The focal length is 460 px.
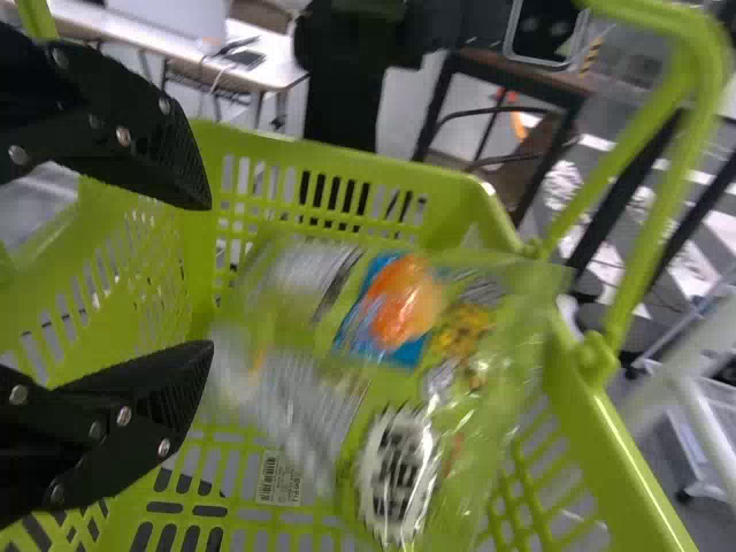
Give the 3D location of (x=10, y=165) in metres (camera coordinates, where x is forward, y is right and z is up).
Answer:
(0.099, -0.080, 0.024)

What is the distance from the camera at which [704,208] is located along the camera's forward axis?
1604mm

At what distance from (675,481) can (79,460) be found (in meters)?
1.779

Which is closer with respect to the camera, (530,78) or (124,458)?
(124,458)

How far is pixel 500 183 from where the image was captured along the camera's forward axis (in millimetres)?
1761

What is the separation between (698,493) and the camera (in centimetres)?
134.9

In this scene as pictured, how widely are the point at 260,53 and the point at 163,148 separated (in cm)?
130.9

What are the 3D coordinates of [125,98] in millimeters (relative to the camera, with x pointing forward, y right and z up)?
(124, -68, 49)

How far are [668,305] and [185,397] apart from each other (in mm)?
2713

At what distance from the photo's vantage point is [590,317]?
6.476ft

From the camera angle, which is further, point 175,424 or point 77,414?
point 175,424

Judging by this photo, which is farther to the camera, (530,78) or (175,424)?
(530,78)

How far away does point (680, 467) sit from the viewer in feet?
4.680

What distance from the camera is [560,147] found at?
1100 millimetres

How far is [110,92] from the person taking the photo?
0.391 ft

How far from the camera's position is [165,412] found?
138 mm

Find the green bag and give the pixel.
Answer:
(306, 403)

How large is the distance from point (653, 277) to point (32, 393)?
205.0cm
